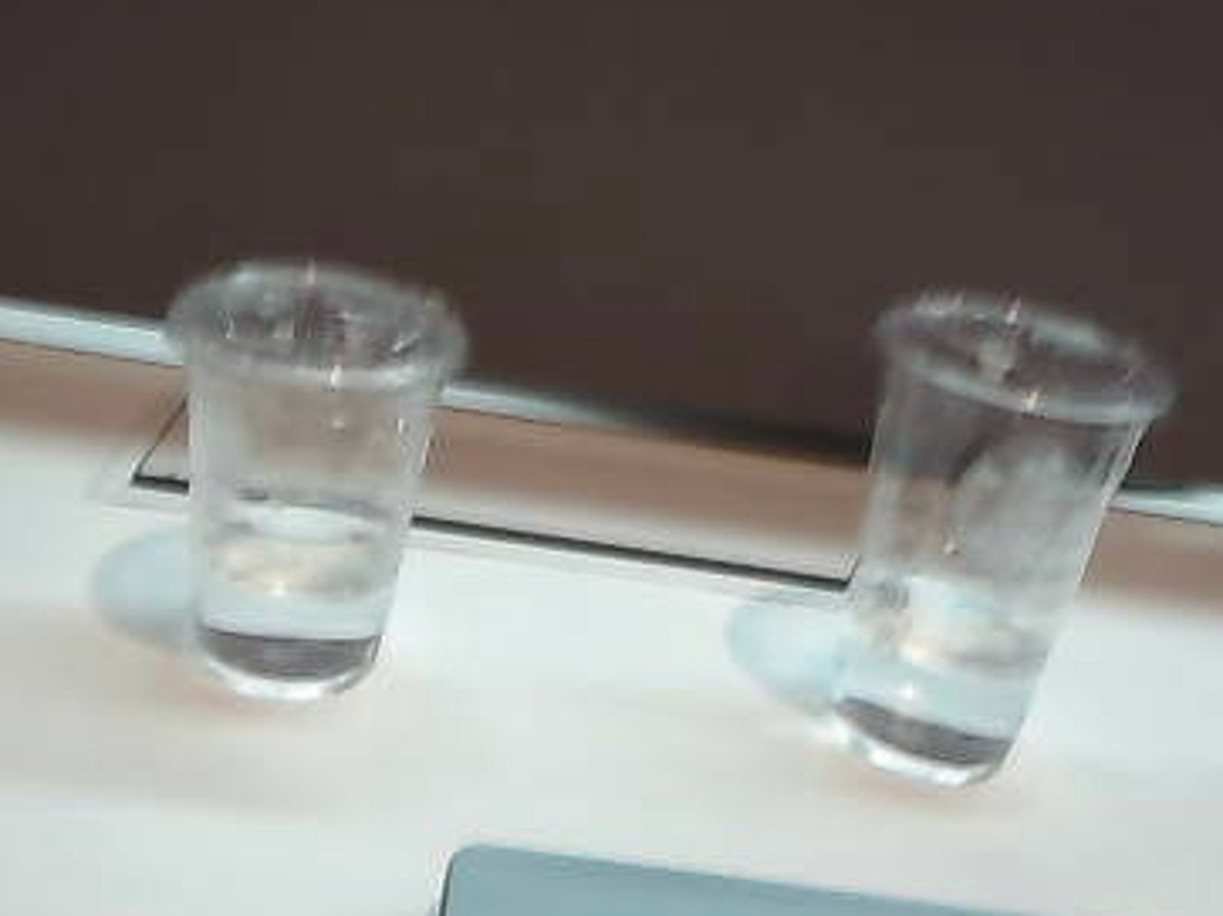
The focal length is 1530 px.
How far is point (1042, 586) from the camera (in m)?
0.498
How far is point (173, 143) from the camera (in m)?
0.712
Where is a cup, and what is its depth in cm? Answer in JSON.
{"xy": [319, 366], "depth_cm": 46.1}
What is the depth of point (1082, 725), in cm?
57.7
